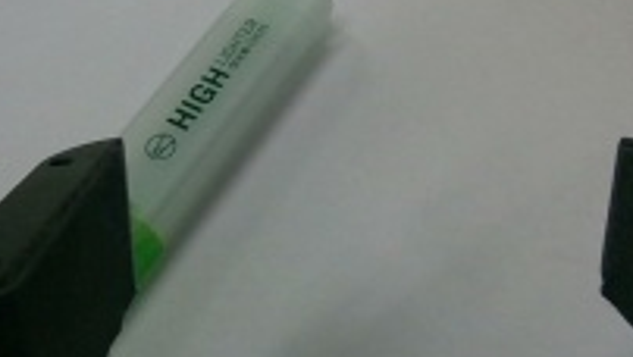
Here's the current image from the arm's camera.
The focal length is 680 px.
distance from the green highlighter near (227, 98) to the spot at pixel (54, 292) is roughly 10.0 centimeters
The range from the camera to the green highlighter near (227, 98) is 17.0 centimeters.
From the viewpoint of this photo, the spot at pixel (186, 252) is 16.0 centimeters away.
In terms of distance to the camera, between the spot at pixel (54, 292) and the spot at pixel (7, 151) the larger belongs to the spot at pixel (7, 151).
The depth of the spot at pixel (151, 155) is 16.2 centimeters.
From where the picture was taken, the spot at pixel (299, 223) is about 16.4 centimeters away.
The spot at pixel (236, 111) sits 16.9 centimeters from the camera.
The actual distance between the spot at pixel (151, 155) and the spot at pixel (236, 111) is close to 2.3 centimeters.
